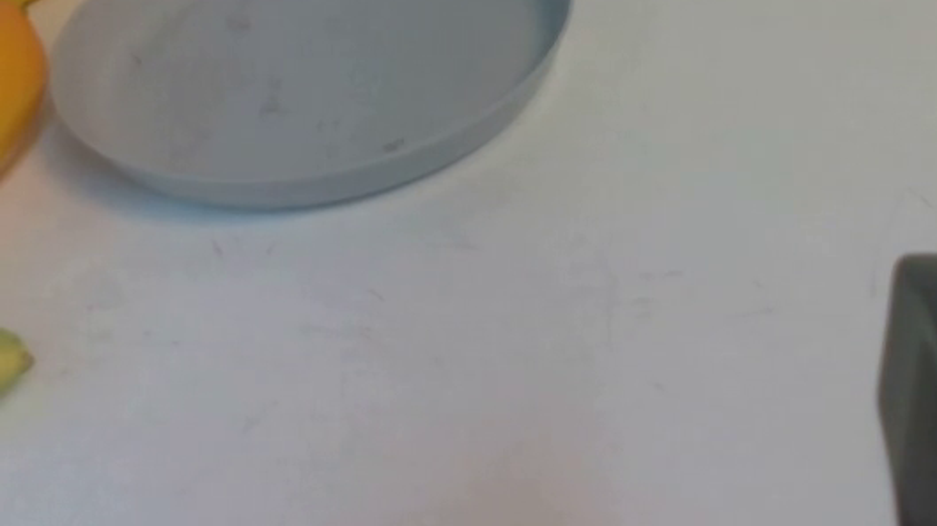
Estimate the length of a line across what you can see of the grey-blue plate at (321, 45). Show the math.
Real size ≈ 19.1 cm
Edge pixels: (49, 99), (570, 4)
Size in the image = √((570 − 49)² + (99 − 4)²) = 530 px
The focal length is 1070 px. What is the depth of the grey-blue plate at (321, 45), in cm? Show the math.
Depth = focal length × real size ÷ size in the image = 1070 × 19.1 ÷ 530 = 38.6 cm
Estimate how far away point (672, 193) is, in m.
0.348
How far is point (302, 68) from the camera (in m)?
0.410
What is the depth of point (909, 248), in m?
0.324
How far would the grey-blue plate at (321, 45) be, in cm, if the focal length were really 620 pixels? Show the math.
Depth = focal length × real size ÷ size in the image = 620 × 19.1 ÷ 530 = 22.3 cm
